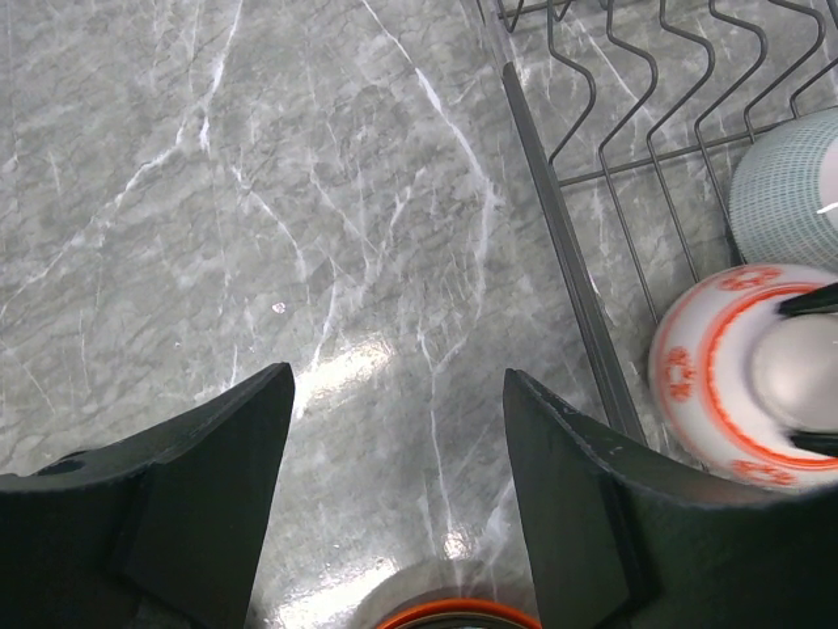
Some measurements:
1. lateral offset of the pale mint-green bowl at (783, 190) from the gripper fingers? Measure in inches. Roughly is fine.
8 in to the right.
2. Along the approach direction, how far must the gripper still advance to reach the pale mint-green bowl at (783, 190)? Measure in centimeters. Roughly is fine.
About 15 cm.
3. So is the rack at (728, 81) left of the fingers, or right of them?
Right.
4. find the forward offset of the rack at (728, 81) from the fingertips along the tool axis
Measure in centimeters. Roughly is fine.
About 24 cm.
